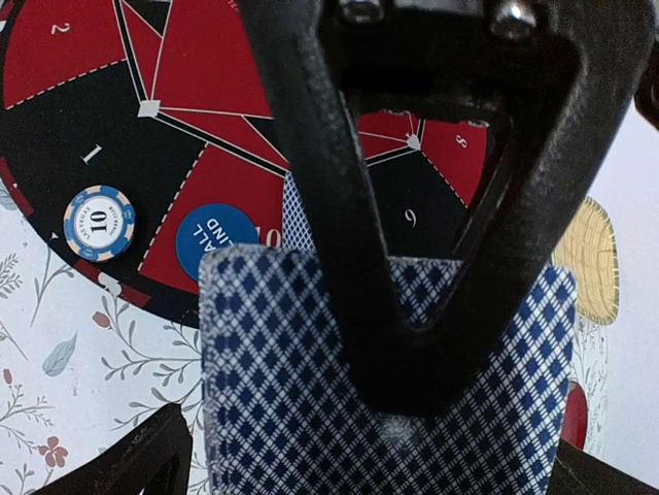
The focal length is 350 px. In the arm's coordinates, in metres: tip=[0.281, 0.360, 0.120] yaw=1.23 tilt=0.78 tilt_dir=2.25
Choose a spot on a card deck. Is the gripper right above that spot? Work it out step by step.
Card deck: at (269, 352)
Spot straight below the gripper: (335, 425)
Offset right in the picture ≈ -0.030 m
Offset up in the picture ≈ 0.027 m
Picture right, in the arm's axes = (cos(yaw), sin(yaw)) = (cos(1.23), sin(1.23)) = (0.334, 0.942)
Picture up, in the arm's axes = (-sin(yaw), cos(yaw)) = (-0.942, 0.334)
Move = offset right × picture right + offset up × picture up = -0.030 × (0.334, 0.942) + 0.027 × (-0.942, 0.334) = (-0.035, -0.019) m
Target = tip + move = (0.281, 0.360) + (-0.035, -0.019) = (0.246, 0.341) m
Length of the move = √((-0.035)² + (-0.019)²) = 0.040 m
Lined up (within 0.02 m)? 0.040 ≥ 0.02, so no
